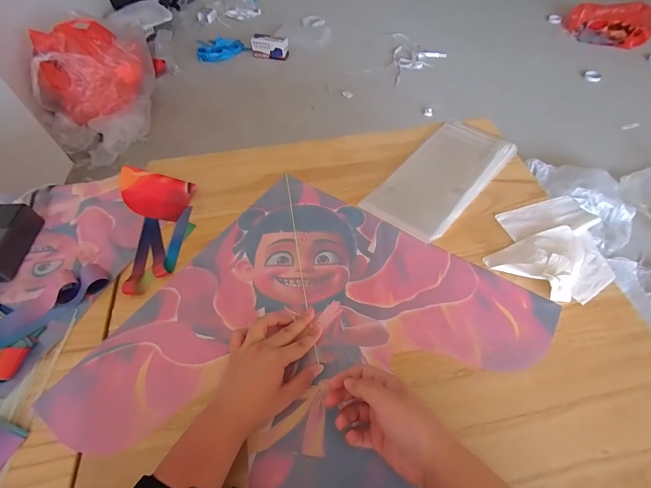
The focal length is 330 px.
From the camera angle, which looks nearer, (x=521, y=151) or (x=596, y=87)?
(x=521, y=151)

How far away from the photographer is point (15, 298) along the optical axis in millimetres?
513

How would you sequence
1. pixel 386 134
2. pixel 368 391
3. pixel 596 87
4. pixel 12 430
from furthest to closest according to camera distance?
pixel 596 87, pixel 386 134, pixel 12 430, pixel 368 391

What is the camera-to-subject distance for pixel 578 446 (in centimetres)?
38.4

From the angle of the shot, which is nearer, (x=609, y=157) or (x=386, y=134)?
(x=386, y=134)

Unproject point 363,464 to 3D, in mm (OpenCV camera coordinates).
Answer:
(45, 259, 384)

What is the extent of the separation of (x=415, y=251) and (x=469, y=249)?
90 mm

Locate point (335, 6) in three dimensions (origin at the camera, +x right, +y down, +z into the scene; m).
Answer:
(0.070, -1.687, 2.318)

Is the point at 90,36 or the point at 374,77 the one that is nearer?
the point at 90,36

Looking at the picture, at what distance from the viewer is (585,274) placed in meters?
0.51

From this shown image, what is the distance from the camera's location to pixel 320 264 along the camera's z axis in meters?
0.54

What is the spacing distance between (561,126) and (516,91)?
0.31m

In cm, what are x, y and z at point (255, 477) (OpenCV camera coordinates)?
(-8.1, 27.0, 37.7)

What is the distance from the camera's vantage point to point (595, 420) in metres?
0.40

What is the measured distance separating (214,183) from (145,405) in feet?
1.32

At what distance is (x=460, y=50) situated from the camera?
1.88 meters

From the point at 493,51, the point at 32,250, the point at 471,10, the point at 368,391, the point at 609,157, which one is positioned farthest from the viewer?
the point at 471,10

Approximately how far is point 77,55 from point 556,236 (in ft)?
6.15

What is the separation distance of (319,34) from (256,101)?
76.2 centimetres

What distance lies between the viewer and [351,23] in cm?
216.0

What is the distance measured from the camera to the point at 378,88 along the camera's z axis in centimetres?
171.8

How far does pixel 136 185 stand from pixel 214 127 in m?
1.09

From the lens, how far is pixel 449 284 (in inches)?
20.27
